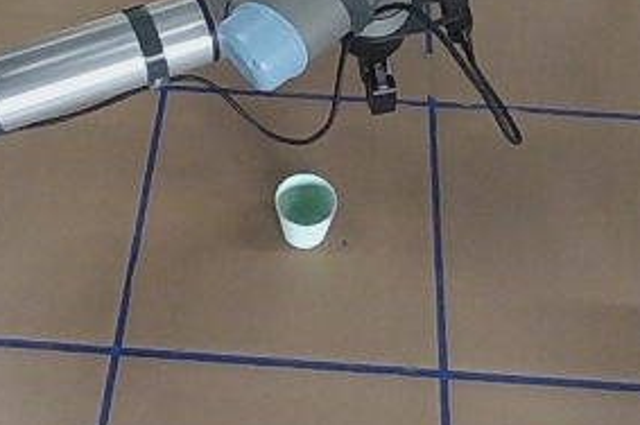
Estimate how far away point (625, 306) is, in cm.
105.8
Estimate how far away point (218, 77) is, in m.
1.264
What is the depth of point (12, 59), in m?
0.767
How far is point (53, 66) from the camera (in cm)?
76.9
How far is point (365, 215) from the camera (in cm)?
112.7
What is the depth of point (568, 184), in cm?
115.9
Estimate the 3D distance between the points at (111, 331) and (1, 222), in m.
0.225
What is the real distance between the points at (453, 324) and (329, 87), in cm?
39.9
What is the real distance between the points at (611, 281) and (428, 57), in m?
0.421
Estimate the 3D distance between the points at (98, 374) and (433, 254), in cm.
45.0
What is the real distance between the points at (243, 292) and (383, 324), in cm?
18.1
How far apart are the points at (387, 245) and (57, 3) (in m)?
0.663
